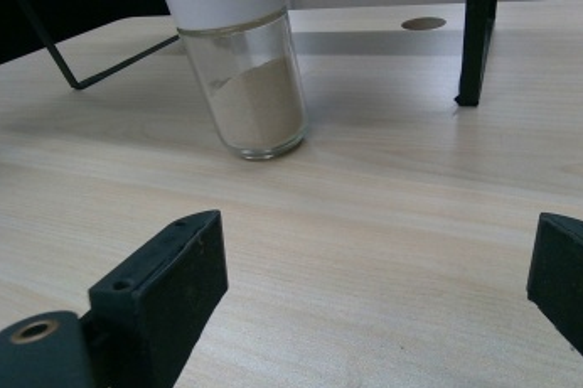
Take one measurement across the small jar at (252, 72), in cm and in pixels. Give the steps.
Real size ≈ 5.9 cm
Edge pixels: (199, 83), (296, 64)
Apparent size = sqrt((296 - 199)^2 + (83 - 64)^2) = 99 px
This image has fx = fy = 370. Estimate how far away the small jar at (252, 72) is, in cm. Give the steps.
Depth = focal length * real size / apparent size = 370 * 5.9 / 99 = 22.1 cm
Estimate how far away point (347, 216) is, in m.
0.190
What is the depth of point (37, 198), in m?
0.235
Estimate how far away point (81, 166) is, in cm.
25.9
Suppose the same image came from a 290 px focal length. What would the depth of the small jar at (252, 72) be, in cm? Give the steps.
Depth = focal length * real size / apparent size = 290 * 5.9 / 99 = 17.3 cm
